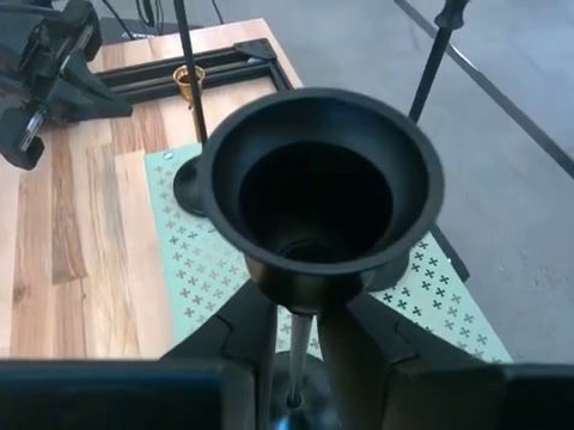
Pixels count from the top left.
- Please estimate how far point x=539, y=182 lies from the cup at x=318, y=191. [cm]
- About 185.0 cm.
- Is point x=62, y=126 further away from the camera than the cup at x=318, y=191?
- yep
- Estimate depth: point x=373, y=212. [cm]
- Maybe 8.6 cm.
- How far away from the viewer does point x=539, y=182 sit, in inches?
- Estimated at 64.4 in.
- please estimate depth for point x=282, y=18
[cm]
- That's 229.6 cm.
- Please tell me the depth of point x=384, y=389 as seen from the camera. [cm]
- Roughly 6.2 cm from the viewpoint.
